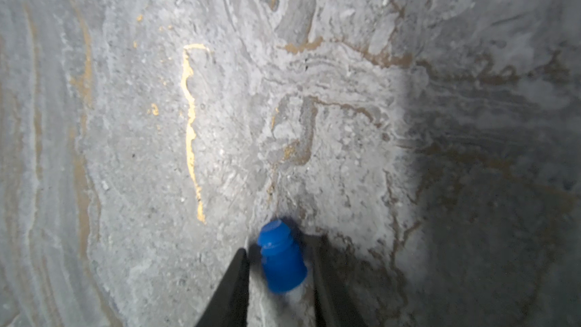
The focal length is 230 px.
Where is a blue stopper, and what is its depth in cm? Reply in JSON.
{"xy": [285, 270], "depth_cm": 8.5}
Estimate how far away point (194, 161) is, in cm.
9.6
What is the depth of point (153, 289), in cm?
10.8
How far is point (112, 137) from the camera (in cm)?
9.8
